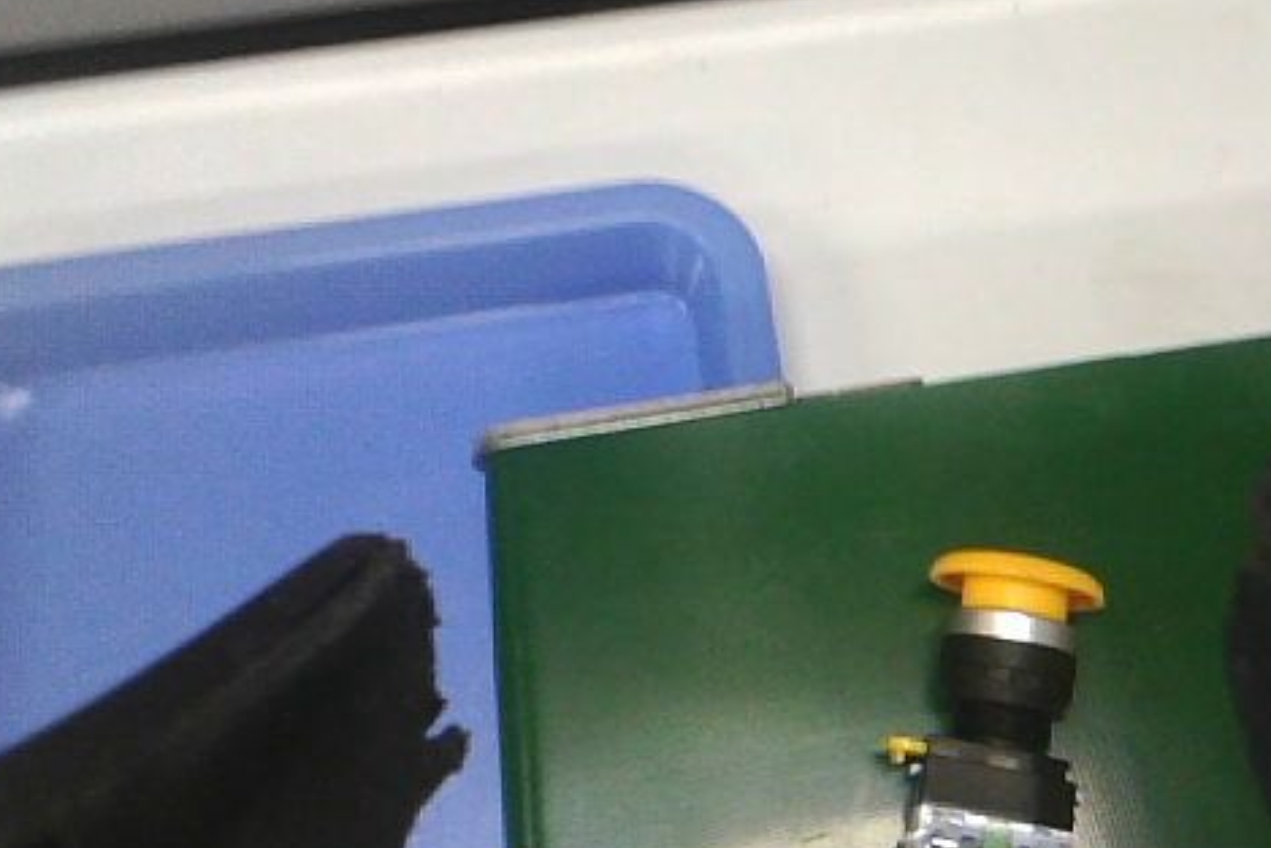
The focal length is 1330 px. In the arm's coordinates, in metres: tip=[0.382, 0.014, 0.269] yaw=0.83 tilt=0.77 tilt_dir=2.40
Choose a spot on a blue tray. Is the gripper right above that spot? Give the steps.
Blue tray: at (191, 413)
Where the gripper would land: (801, 815)
Offset right in the image ≈ -0.178 m
Offset up in the image ≈ 0.108 m
Image right, in the arm's axes = (cos(yaw), sin(yaw)) = (cos(0.83), sin(0.83)) = (0.675, 0.738)
Image up, in the arm's axes = (-sin(yaw), cos(yaw)) = (-0.738, 0.675)
Move = offset right × image right + offset up × image up = -0.178 × (0.675, 0.738) + 0.108 × (-0.738, 0.675) = (-0.200, -0.058) m
Target = tip + move = (0.382, 0.014) + (-0.200, -0.058) = (0.182, -0.044) m
Length of the move = √((-0.200)² + (-0.058)²) = 0.208 m
Lined up (within 0.02 m)? 0.208 ≥ 0.02, so no
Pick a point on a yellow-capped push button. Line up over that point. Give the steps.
Yellow-capped push button: at (998, 581)
Where the gripper would land: (801, 815)
Offset right in the image ≈ 0.040 m
Offset up in the image ≈ 0.046 m
Image right, in the arm's axes = (cos(yaw), sin(yaw)) = (cos(0.83), sin(0.83)) = (0.675, 0.738)
Image up, in the arm's axes = (-sin(yaw), cos(yaw)) = (-0.738, 0.675)
Move = offset right × image right + offset up × image up = 0.040 × (0.675, 0.738) + 0.046 × (-0.738, 0.675) = (-0.007, 0.061) m
Target = tip + move = (0.382, 0.014) + (-0.007, 0.061) = (0.375, 0.075) m
Length of the move = √((-0.007)² + 0.061²) = 0.061 m
Lined up already (within 0.02 m)? 0.061 ≥ 0.02, so no
